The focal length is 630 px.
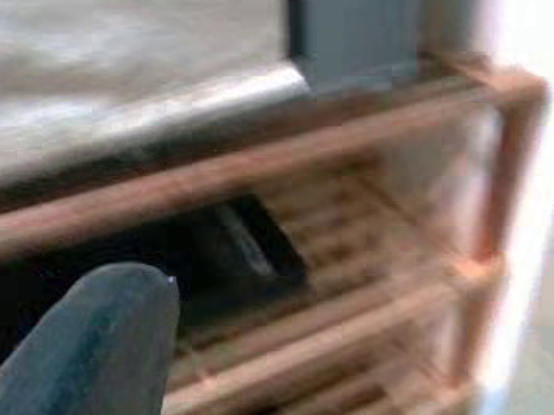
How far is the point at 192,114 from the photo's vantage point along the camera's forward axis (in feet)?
1.214

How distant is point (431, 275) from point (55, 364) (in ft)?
1.832

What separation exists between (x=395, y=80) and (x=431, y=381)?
40.7 cm

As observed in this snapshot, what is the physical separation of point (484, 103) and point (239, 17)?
0.665 ft

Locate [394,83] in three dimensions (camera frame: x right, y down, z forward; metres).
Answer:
(0.083, -0.088, 0.446)

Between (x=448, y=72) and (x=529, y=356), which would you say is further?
(x=529, y=356)

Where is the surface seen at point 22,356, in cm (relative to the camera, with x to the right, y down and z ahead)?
(-2.8, 1.7, 7.2)

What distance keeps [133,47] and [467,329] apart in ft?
1.558

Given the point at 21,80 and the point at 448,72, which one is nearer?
the point at 21,80

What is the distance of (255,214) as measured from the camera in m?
0.590

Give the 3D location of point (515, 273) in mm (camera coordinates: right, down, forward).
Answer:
(229, 63, 584)

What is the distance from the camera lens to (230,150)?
39.3 centimetres

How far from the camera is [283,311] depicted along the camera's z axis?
1.794 feet

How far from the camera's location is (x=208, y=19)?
35.1cm

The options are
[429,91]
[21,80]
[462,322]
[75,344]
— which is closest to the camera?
[75,344]

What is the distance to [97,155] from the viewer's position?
358 mm

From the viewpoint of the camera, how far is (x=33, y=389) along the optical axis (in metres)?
0.066

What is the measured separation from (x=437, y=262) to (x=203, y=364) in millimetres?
250

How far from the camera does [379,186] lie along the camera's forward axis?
2.328 feet

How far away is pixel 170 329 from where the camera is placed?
3.92 inches

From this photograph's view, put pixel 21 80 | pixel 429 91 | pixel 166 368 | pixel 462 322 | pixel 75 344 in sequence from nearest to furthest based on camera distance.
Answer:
pixel 75 344, pixel 166 368, pixel 21 80, pixel 429 91, pixel 462 322

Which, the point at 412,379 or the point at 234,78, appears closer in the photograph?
the point at 234,78

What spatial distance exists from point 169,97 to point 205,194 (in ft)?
0.199
